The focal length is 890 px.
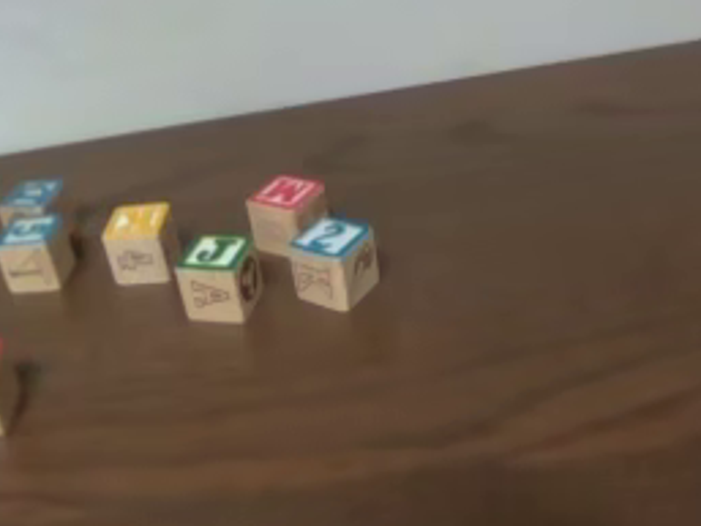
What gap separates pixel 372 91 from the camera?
2.032ft

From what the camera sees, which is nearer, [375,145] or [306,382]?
[306,382]

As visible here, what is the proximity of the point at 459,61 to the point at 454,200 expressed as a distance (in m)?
0.168

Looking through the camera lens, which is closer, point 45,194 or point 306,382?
point 306,382

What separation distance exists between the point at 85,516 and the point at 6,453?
0.186 ft

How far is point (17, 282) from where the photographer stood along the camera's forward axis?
453 mm

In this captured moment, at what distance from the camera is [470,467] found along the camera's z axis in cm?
32.5

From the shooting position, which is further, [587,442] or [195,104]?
[195,104]

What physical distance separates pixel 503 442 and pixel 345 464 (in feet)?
0.191

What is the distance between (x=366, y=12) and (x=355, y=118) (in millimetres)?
71

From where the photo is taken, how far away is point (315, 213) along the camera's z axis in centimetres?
44.4

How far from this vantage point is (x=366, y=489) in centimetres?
32.1

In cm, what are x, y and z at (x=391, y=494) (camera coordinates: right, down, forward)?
(1.4, 8.2, 31.7)

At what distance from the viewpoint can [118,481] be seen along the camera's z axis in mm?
336

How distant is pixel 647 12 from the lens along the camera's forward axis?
60.7cm

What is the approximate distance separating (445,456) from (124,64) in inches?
15.07

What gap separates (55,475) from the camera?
34.2cm

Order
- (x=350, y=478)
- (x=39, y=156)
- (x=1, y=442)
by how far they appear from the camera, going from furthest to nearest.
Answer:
(x=39, y=156)
(x=1, y=442)
(x=350, y=478)

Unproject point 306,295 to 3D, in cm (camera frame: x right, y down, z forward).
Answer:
(-2.1, 1.5, 41.9)

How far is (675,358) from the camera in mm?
360

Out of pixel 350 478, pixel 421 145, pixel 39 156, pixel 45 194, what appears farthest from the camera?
pixel 39 156

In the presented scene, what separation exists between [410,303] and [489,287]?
0.037m

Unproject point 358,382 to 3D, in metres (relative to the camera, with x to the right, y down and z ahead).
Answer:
(0.002, 0.049, 0.368)
